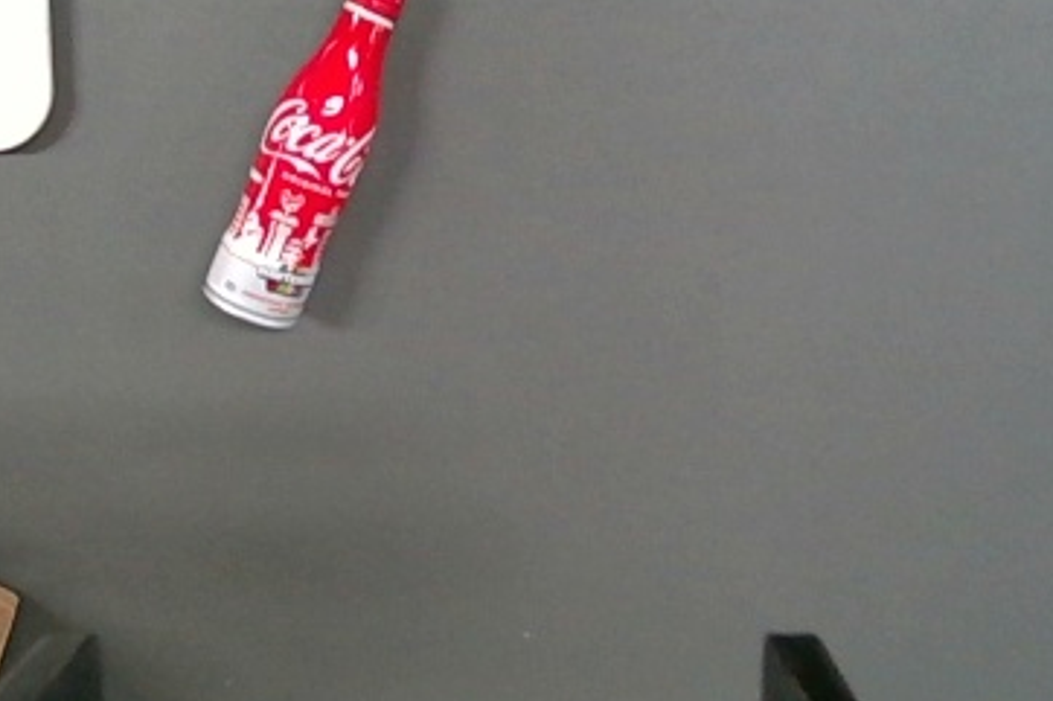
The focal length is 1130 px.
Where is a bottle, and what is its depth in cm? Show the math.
Position in the image: (318, 132)
Edges: (267, 128), (361, 167)
Span in pixels = √((361 - 267)² + (167 - 128)²) = 102 px
Real span ≈ 5.0 cm
Distance from the camera = focal length × real span / span in pixels = 1130 × 5.0 / 102 = 55.4 cm
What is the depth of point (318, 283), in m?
0.617
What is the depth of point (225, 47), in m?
0.601
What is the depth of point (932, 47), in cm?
57.1
